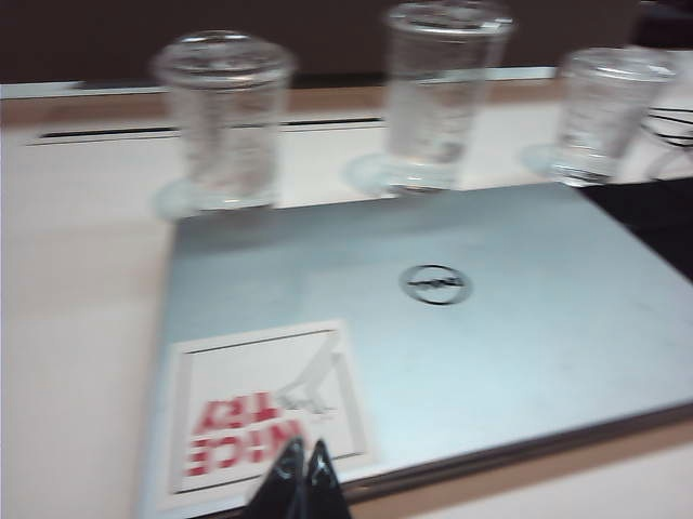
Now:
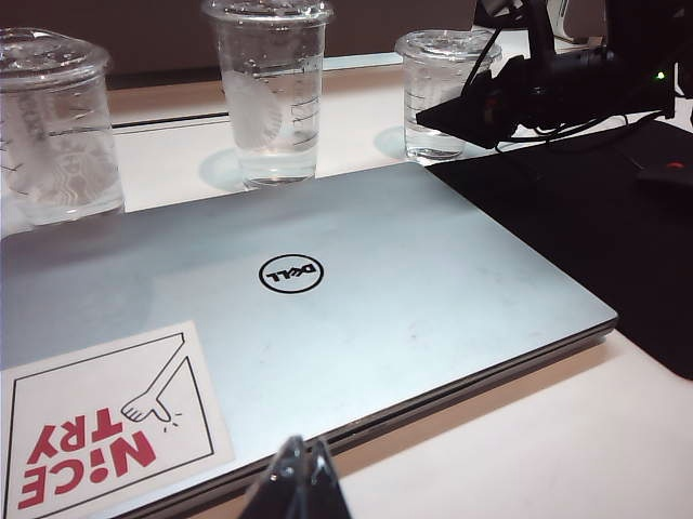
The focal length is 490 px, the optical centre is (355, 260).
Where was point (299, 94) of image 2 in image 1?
[459, 107]
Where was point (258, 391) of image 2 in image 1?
[404, 401]
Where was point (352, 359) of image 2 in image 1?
[501, 384]
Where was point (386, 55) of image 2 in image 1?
[532, 69]
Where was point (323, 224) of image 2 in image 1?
[468, 238]
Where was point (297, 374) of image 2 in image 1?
[443, 390]
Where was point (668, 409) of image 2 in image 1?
out of view
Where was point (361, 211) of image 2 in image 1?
[508, 229]
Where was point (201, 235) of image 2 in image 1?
[349, 236]
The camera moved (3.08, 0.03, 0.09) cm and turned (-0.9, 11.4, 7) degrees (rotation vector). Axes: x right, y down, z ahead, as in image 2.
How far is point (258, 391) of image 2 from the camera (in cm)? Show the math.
In image 1: (404, 401)
Lens distortion: small
Without the rotation = (404, 401) rotated by (0.9, -11.4, -7) degrees = (323, 391)
Disparity in x = 323 - 258 = 65 px
Pixels from centre = 323 - 355 = -32 px
Depth = (focal length · move right - pixels from centre · move ahead) / disparity = (490 · 3.08 - (-32) · 0.09) / 65 = (1509.2 - (-2.88)) / 65 = 1512.08 / 65 = 23.3 cm
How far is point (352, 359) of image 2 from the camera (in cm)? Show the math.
In image 1: (501, 384)
Lens distortion: small
Without the rotation = (501, 384) rotated by (0.9, -11.4, -7) degrees = (412, 359)
Disparity in x = 412 - 352 = 60 px
Pixels from centre = 412 - 355 = 57 px
Depth = (focal length · move right - pixels from centre · move ahead) / disparity = (490 · 3.08 - 57 · 0.09) / 60 = (1509.2 - 5.13) / 60 = 1504.07 / 60 = 25.1 cm
